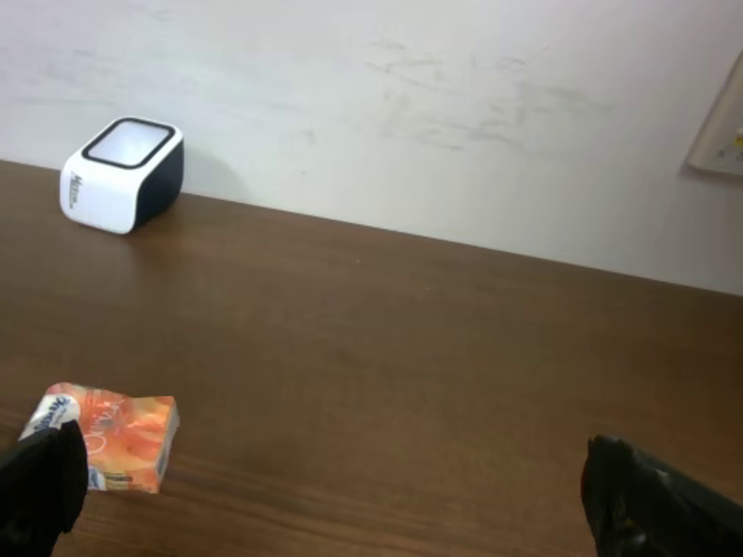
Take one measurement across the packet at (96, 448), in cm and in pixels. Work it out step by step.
Real size: about 5.4 cm
Edge pixels: (91, 488), (105, 390)
Size in pixels = sqrt((105 - 91)^2 + (488 - 390)^2) = 99 px
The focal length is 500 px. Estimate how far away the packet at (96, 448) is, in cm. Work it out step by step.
Depth = focal length * real size / size in pixels = 500 * 5.4 / 99 = 27.3 cm
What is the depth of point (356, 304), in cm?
46.7
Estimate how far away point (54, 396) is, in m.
0.285
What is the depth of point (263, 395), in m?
0.347
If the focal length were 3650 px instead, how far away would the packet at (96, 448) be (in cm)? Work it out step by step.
Depth = focal length * real size / size in pixels = 3650 * 5.4 / 99 = 199.1 cm
